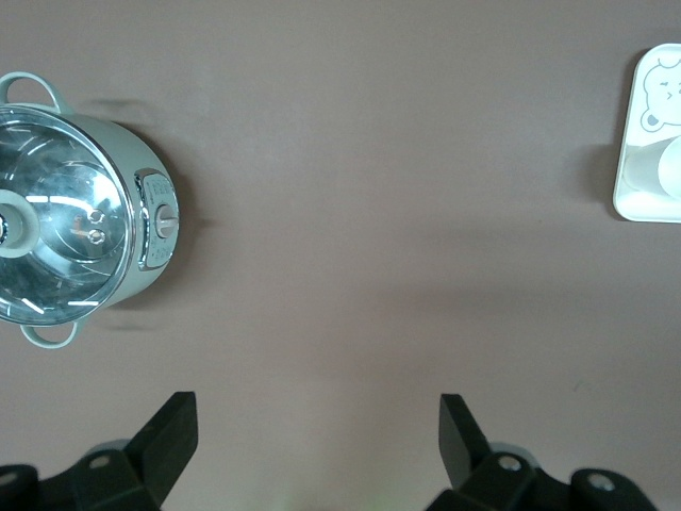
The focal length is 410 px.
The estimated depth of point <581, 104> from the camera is 534mm.
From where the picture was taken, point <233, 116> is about 549mm away.
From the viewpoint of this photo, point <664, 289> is 577mm away.
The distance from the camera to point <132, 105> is 550mm.
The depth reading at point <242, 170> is 563mm.
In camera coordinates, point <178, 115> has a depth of 551mm.
